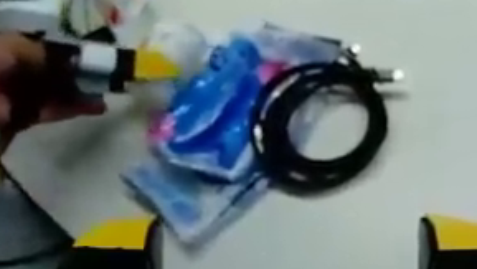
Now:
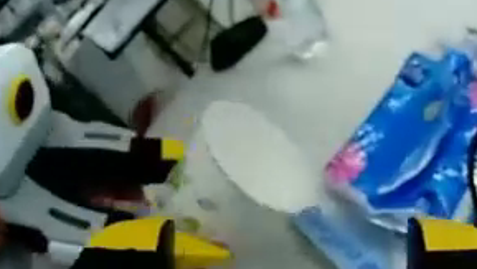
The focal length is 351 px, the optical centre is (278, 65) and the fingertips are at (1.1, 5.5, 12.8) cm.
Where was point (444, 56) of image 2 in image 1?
[232, 43]
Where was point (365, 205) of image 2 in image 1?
[168, 151]
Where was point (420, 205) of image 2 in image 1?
[214, 153]
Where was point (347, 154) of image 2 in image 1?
[163, 122]
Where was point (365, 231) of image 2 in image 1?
[175, 176]
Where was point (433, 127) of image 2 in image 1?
[222, 96]
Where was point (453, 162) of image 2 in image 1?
[239, 122]
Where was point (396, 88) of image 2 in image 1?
[205, 72]
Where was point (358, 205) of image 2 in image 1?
[165, 155]
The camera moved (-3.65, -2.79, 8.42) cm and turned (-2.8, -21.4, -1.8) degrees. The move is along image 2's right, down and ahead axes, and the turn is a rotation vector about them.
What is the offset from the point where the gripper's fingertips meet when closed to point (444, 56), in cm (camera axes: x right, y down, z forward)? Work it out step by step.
Match in image 1: (232, 43)
Lens distortion: too large to triangulate
Depth by eye: about 22.4 cm
Right of the camera: about 11.5 cm
Down from the camera: about -0.6 cm
Offset = (right, down, depth) - fingertips = (11.5, -0.6, 22.4) - (1.1, 5.5, 12.8) = (10.4, -6.1, 9.6) cm
Between the fingers? no
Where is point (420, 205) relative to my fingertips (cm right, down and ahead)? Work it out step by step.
Match in image 1: (214, 153)
Lens distortion: too large to triangulate
Depth by eye: about 18.3 cm
Right of the camera: about 8.3 cm
Down from the camera: about 8.3 cm
Offset = (right, down, depth) - fingertips = (8.3, 8.3, 18.3) - (1.1, 5.5, 12.8) = (7.2, 2.8, 5.5) cm
Between the fingers? no
